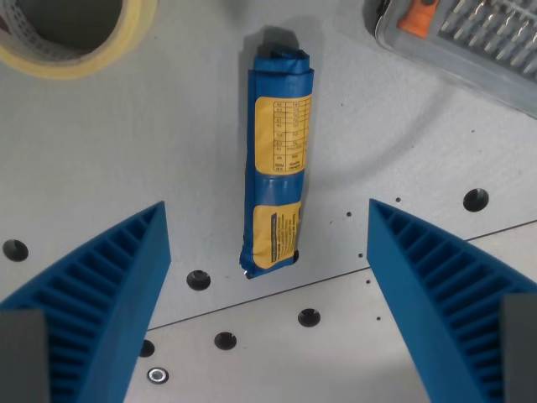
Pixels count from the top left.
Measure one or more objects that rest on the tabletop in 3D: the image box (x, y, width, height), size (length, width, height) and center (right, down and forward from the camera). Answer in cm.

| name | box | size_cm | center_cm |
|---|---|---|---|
| blue rolled pouch | [239, 50, 75, 228] | [14.8, 3.9, 3.2] | [0.3, -2.2, 33.1] |

